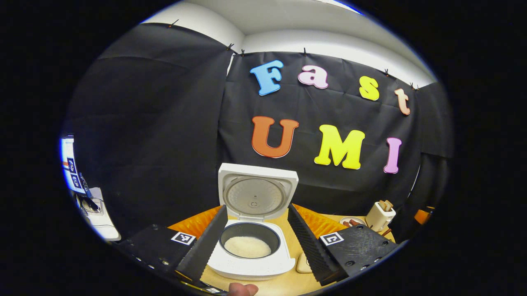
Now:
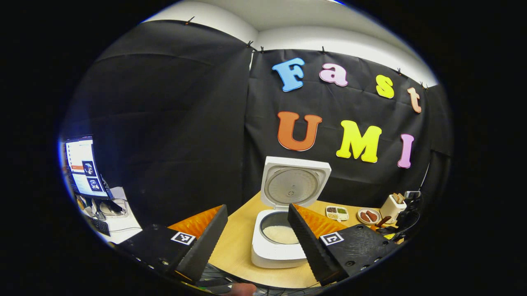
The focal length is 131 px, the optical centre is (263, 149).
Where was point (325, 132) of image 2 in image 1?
[302, 138]
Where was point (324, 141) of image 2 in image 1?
[301, 147]
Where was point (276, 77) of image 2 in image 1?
[253, 81]
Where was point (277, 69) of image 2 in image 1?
[254, 72]
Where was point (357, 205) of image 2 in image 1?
[340, 214]
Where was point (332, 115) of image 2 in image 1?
[310, 119]
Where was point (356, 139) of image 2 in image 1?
[336, 144]
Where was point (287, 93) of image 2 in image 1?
[263, 96]
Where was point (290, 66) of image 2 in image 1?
[269, 69]
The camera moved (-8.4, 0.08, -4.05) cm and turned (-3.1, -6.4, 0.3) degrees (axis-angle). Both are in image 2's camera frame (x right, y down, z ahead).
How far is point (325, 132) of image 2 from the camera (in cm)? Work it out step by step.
Match in image 1: (302, 138)
Lens distortion: too large to triangulate
Depth by eye ~ 80.1 cm
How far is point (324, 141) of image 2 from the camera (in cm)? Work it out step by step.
Match in image 1: (301, 147)
Lens distortion: small
Corrected for the turn = (301, 147) rotated by (3.1, 6.4, -0.3) degrees = (318, 139)
Parallax in x = 318 - 324 = -6 px, too small to triangulate
Depth by eye ~ 80.9 cm
